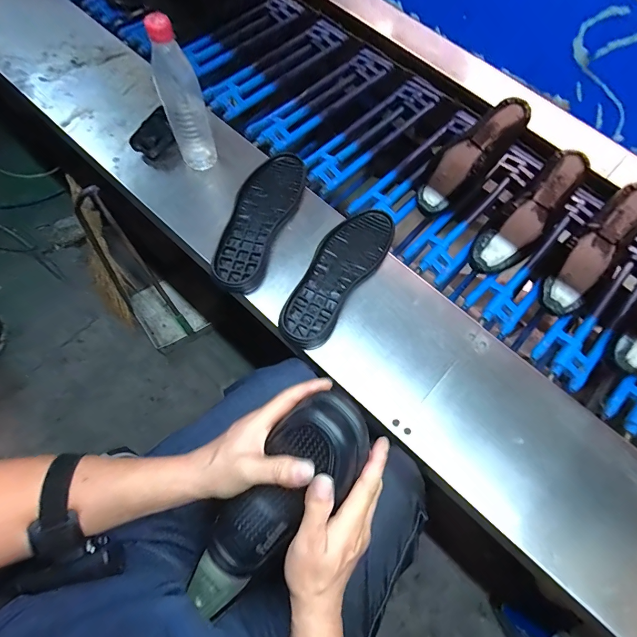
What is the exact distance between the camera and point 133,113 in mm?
739

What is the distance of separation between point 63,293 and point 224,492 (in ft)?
4.484

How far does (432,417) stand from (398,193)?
44.8 centimetres

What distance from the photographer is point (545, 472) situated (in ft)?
1.660

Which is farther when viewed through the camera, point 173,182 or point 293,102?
point 293,102

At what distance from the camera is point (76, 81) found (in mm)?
766

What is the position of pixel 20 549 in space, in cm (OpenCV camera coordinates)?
(-24.0, 18.8, 29.7)

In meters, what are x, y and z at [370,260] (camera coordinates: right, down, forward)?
(0.091, -0.099, 0.629)

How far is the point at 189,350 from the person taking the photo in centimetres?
130.1

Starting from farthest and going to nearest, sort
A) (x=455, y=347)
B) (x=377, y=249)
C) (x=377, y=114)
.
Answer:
1. (x=377, y=114)
2. (x=377, y=249)
3. (x=455, y=347)

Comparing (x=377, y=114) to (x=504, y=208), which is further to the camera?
(x=377, y=114)

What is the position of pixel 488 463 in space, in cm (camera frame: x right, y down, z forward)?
(25.0, 21.3, 51.5)

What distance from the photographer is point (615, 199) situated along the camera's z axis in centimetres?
64.0

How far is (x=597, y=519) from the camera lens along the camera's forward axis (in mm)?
475

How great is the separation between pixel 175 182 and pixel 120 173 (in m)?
0.094

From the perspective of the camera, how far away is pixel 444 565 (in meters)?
1.078

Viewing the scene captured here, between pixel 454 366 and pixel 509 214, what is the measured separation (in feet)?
0.994

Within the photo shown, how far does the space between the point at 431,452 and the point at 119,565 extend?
0.391m

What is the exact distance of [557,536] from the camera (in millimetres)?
473

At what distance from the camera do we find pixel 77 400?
1.243m

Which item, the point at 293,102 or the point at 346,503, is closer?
the point at 346,503

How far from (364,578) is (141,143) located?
77.1 centimetres

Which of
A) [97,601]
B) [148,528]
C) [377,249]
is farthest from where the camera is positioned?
[377,249]
